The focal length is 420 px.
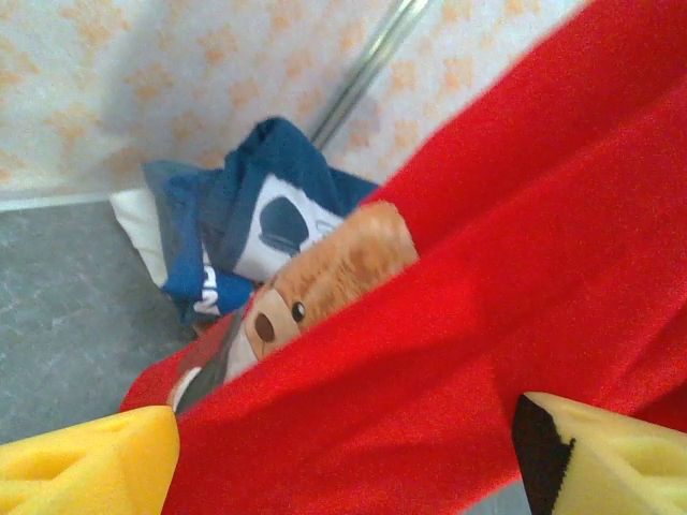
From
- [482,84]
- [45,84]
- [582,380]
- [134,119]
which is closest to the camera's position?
[582,380]

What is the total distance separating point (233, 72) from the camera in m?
0.55

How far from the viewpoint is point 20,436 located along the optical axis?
0.35 metres

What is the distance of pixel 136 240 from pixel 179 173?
0.326 feet

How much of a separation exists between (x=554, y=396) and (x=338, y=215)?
453mm

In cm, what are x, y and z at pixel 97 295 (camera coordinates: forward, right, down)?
(46.7, -26.8, 4.1)

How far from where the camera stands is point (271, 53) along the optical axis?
56.7 centimetres

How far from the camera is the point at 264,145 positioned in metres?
0.48

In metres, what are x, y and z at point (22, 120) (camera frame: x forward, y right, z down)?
(0.430, -0.326, -0.142)

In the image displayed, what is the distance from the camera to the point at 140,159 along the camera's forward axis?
576 millimetres

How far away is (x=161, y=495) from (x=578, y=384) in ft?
0.31

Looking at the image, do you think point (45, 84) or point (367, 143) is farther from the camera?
point (367, 143)

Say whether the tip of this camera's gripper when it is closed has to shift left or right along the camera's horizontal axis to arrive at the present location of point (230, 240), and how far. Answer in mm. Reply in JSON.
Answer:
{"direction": "left", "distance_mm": 111}

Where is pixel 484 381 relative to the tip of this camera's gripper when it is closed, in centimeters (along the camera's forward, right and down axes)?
(0.7, 3.4, -0.5)

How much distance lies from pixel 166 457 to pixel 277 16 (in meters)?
0.55

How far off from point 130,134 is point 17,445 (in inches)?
21.20

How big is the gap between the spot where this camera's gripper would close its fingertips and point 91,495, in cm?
4.9

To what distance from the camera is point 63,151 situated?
49.1cm

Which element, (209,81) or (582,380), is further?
(209,81)

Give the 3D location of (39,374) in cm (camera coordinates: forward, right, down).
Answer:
(38.9, -27.9, 10.9)

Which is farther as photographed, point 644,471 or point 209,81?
point 209,81

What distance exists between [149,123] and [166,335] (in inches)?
10.62

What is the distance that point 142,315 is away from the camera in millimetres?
483

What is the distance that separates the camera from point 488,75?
0.60m

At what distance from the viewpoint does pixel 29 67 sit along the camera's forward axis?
0.39 m

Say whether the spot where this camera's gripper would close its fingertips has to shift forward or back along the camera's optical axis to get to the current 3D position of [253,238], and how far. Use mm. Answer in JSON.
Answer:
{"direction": "forward", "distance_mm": 346}

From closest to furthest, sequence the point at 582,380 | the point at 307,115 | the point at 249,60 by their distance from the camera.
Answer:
the point at 582,380
the point at 249,60
the point at 307,115
